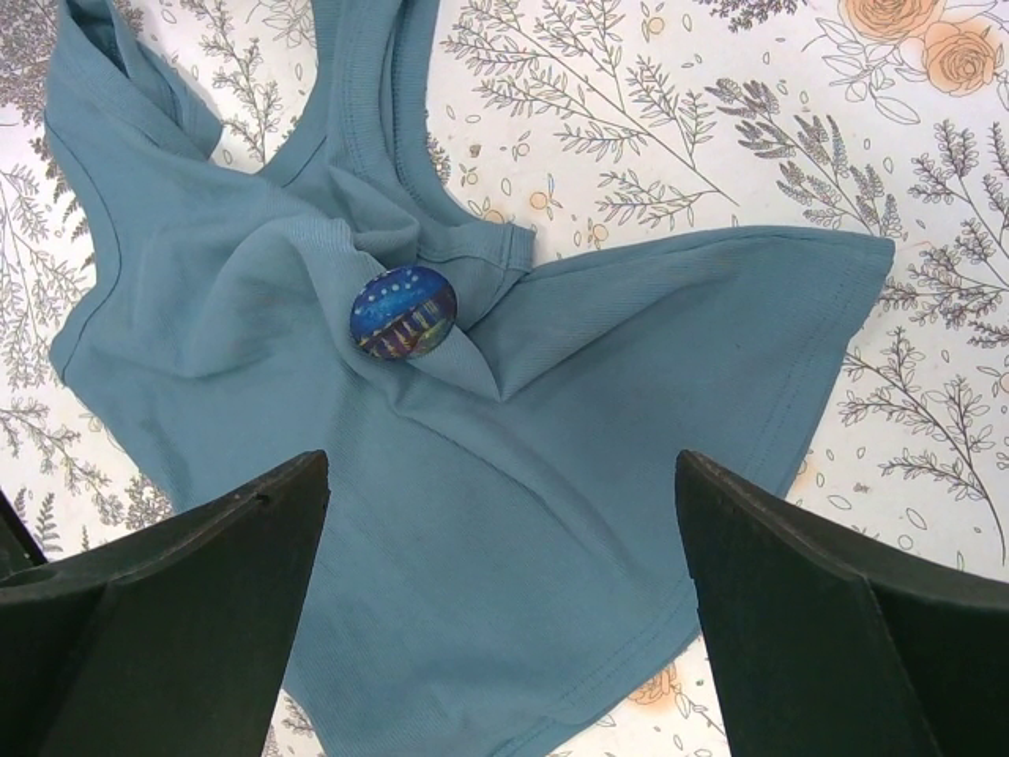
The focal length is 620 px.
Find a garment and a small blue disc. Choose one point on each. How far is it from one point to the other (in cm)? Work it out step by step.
Garment: at (502, 587), depth ≈ 30.4 cm
Small blue disc: at (404, 311), depth ≈ 24.3 cm
Difference in the image plane ≈ 13.4 cm
Depth difference = 30.4 - 24.3 = 6.1 cm
Distance = sqrt(difference in the image plane^2 + depth difference^2) = sqrt(13.4^2 + 6.1^2) = 14.7 cm
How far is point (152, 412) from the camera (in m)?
0.335
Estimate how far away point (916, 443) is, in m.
0.269
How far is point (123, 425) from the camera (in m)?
0.339
